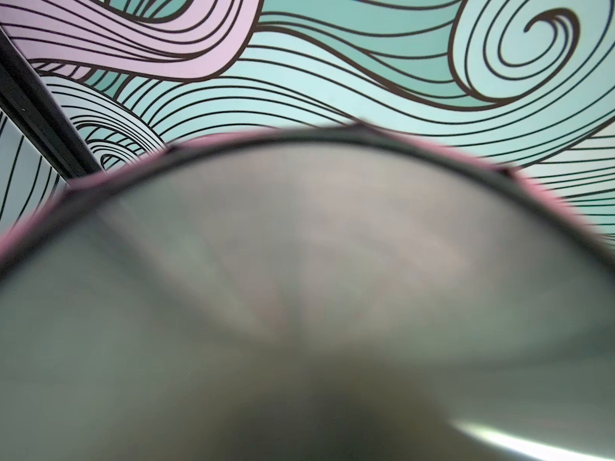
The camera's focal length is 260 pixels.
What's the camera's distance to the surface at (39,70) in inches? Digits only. 10.1
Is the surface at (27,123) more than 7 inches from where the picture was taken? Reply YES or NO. YES.
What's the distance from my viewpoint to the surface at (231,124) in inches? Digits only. 10.2
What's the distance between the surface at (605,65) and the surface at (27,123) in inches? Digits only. 19.5
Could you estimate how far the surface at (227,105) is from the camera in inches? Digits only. 9.7
